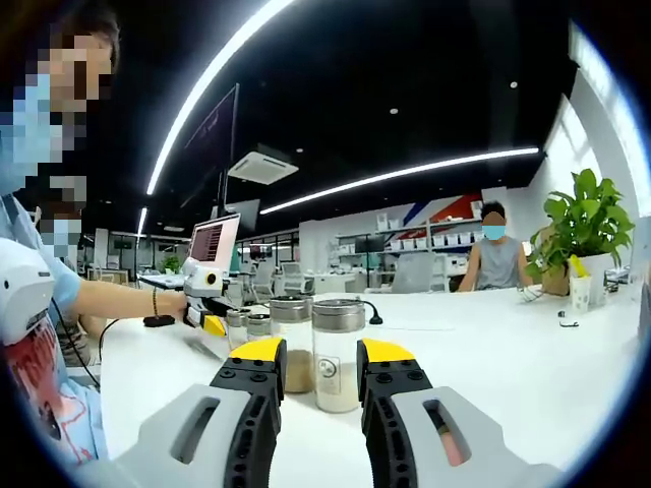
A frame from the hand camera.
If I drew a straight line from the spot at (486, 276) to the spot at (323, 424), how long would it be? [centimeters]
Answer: 162.3cm.
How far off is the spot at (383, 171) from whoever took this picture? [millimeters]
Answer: 3937mm.
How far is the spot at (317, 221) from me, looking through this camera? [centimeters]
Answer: 559.7cm.
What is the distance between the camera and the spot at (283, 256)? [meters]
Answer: 5.363m.
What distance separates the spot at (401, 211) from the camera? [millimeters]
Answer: 5405mm.
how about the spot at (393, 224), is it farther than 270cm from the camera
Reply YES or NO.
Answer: YES.
